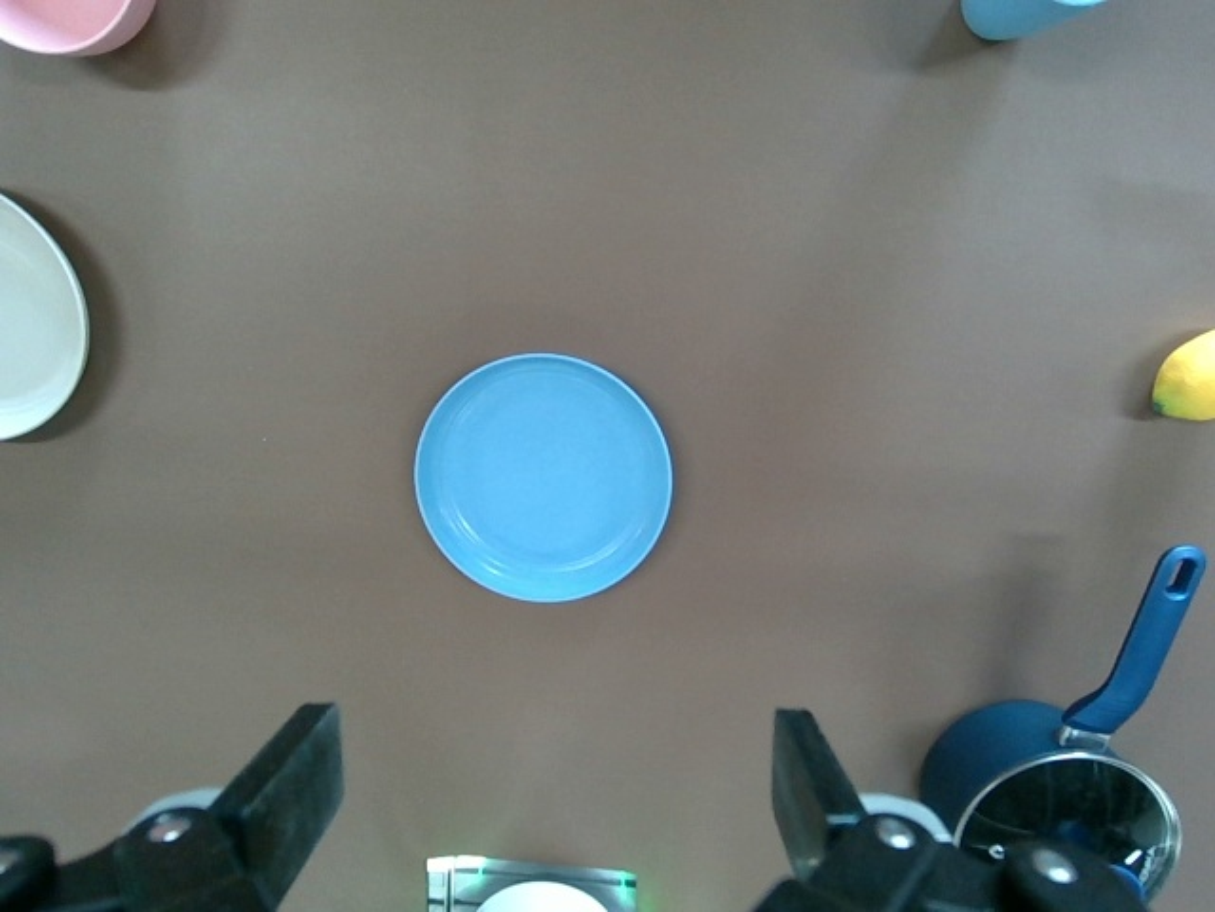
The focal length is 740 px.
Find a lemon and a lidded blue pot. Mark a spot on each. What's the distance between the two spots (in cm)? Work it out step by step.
Lemon: pixel (1187, 373), depth ≈ 52.5 cm
Lidded blue pot: pixel (1064, 800), depth ≈ 57.7 cm
Offset across the image ≈ 33.8 cm
Depth offset = 57.7 − 52.5 = 5.2 cm
Distance = √(offset across the image² + depth offset²) = √(33.8² + 5.2²) = 34.2 cm
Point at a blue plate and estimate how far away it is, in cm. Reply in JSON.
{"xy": [545, 477], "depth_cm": 58.5}
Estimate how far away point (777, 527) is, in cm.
59.3
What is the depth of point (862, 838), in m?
0.104
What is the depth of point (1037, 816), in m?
0.580
